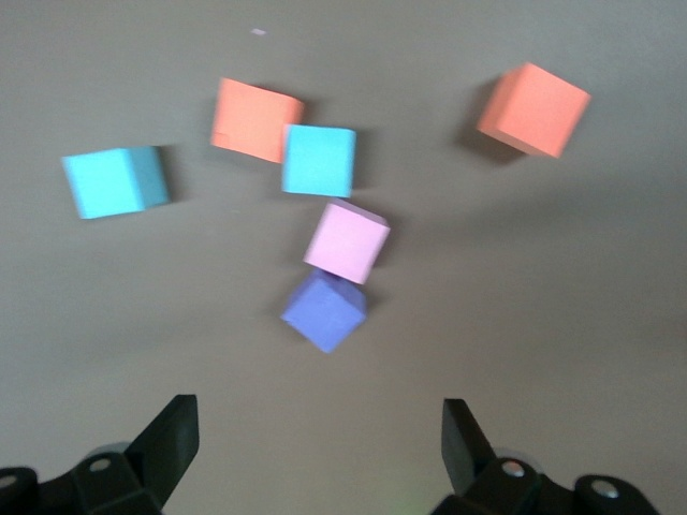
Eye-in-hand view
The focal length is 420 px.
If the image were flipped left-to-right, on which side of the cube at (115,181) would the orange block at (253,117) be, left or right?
Left
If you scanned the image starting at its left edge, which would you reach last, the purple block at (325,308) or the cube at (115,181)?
The purple block
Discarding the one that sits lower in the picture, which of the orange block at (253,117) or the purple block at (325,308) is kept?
The orange block
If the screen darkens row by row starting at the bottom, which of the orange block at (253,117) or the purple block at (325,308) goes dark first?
The purple block
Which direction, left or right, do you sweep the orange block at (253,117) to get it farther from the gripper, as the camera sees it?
Left
